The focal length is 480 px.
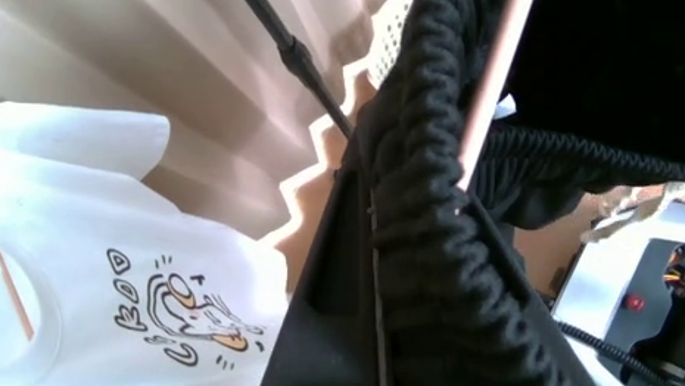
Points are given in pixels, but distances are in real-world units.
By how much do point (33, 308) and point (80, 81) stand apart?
385 mm

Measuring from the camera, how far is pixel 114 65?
2.343 ft

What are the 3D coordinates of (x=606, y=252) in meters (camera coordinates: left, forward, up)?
(-0.530, 0.925, -0.119)

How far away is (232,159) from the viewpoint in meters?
1.080

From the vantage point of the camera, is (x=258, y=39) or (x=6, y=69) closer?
(x=6, y=69)

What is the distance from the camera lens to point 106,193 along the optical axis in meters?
0.579

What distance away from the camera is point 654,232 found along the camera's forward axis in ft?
2.884

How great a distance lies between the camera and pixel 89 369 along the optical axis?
388 millimetres

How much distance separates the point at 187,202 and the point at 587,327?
31.23 inches

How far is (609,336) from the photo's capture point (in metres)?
0.895

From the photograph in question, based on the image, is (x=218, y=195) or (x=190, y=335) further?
(x=218, y=195)

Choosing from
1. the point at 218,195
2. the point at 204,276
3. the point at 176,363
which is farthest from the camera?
the point at 218,195

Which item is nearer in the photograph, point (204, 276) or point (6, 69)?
point (6, 69)

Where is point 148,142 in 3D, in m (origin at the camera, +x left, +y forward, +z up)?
(0.267, 0.664, 0.071)

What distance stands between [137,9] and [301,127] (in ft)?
2.099

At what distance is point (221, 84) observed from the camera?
0.859 metres

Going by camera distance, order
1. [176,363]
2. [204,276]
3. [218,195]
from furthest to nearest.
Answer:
[218,195] > [204,276] > [176,363]

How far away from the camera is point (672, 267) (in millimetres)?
933

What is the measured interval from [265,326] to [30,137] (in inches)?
15.34

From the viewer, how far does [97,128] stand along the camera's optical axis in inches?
22.60

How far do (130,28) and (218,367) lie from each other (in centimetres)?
46.9

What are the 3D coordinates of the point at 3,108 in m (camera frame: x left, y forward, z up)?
(0.329, 0.472, 0.083)

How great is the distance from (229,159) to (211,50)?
310 mm
